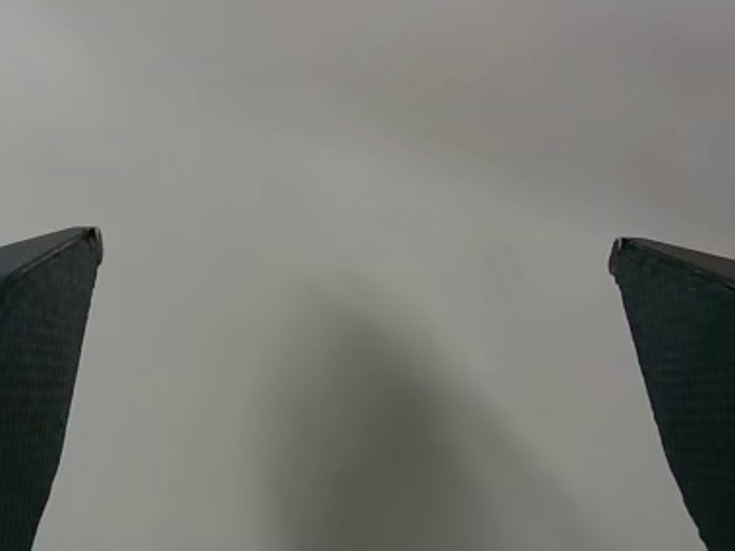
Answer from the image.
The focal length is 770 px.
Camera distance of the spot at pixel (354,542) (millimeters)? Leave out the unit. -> 111
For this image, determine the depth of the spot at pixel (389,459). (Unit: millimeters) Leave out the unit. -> 120
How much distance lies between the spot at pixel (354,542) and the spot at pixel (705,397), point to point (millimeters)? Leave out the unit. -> 53
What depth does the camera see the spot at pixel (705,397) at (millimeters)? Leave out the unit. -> 84
